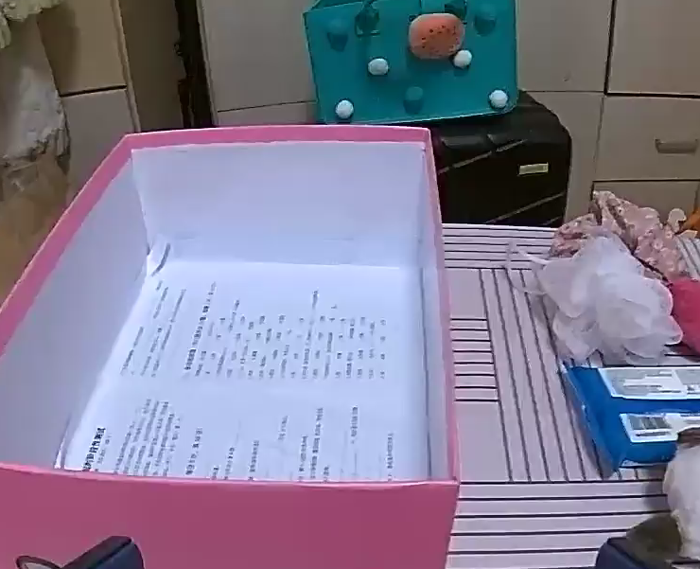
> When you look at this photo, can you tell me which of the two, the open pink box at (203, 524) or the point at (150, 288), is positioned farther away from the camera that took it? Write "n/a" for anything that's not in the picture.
The point at (150, 288), by depth.
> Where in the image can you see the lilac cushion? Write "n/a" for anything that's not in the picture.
n/a
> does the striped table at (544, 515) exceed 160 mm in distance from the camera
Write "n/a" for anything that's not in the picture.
Yes.
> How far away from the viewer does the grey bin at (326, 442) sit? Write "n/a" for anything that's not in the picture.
n/a
